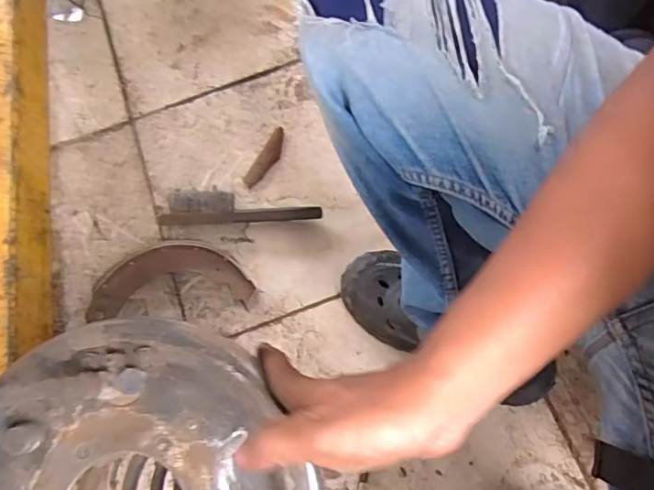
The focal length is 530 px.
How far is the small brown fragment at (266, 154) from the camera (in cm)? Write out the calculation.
Opposite edges: (284, 130), (246, 187)
Physical span ≈ 10.4 cm
Span in pixels = √((284 - 246)² + (187 - 130)²) = 69 px
Distance = focal length × physical span / span in pixels = 530 × 10.4 / 69 = 79.9 cm
